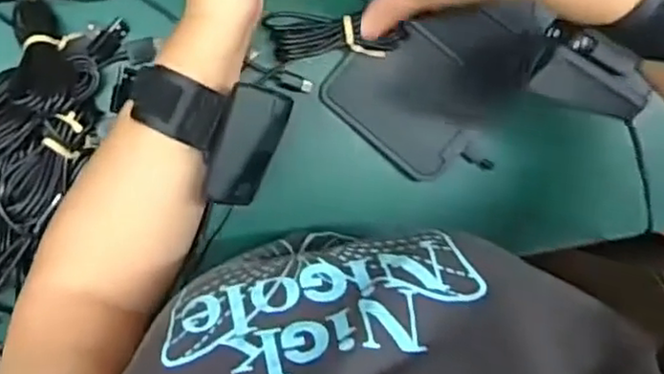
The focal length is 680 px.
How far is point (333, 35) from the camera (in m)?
0.439
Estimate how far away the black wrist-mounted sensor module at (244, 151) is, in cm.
38.5
